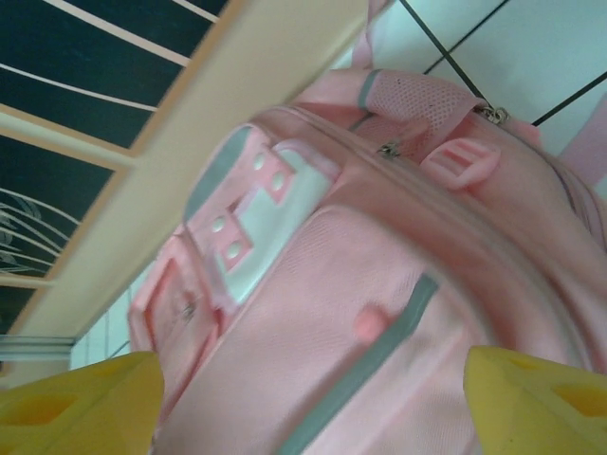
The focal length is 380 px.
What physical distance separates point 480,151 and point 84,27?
36.0 centimetres

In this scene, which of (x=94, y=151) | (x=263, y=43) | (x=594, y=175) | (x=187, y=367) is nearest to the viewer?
(x=594, y=175)

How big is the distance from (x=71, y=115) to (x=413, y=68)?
36.4cm

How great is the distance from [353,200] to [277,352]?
0.306 ft

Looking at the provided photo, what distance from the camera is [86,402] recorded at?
0.219 feet

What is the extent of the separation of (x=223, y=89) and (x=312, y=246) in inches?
11.45

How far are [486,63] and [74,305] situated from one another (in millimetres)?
803

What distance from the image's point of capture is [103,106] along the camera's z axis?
411 millimetres

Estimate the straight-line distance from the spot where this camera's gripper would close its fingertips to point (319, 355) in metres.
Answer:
0.097

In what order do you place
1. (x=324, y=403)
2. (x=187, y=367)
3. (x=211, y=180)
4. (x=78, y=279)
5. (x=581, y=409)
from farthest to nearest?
(x=78, y=279) → (x=211, y=180) → (x=187, y=367) → (x=324, y=403) → (x=581, y=409)

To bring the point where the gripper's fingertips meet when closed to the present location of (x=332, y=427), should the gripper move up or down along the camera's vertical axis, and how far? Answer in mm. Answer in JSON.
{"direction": "down", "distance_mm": 56}

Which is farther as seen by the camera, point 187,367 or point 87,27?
point 87,27

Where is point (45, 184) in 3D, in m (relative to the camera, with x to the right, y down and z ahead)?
(-0.335, -0.061, 0.481)

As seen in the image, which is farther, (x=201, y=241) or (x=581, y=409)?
(x=201, y=241)

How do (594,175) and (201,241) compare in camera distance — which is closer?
(594,175)

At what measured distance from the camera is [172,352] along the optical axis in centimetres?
28.6

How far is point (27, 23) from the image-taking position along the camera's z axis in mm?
330

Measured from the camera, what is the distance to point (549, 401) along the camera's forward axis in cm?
6.3

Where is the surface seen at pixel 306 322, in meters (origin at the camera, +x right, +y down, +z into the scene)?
(0.002, 0.048, 0.196)

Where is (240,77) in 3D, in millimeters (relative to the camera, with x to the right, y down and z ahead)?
(-69, -171, 413)

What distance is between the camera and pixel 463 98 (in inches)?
8.75

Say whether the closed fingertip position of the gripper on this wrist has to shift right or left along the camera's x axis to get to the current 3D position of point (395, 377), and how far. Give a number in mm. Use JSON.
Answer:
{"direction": "right", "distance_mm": 38}

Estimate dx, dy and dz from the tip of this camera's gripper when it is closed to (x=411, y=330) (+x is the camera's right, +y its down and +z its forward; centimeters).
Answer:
(4.5, 0.8, 6.8)

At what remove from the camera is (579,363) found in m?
0.143

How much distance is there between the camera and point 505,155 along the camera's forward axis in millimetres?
203

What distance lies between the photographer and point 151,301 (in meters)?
0.364

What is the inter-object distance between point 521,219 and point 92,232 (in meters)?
0.587
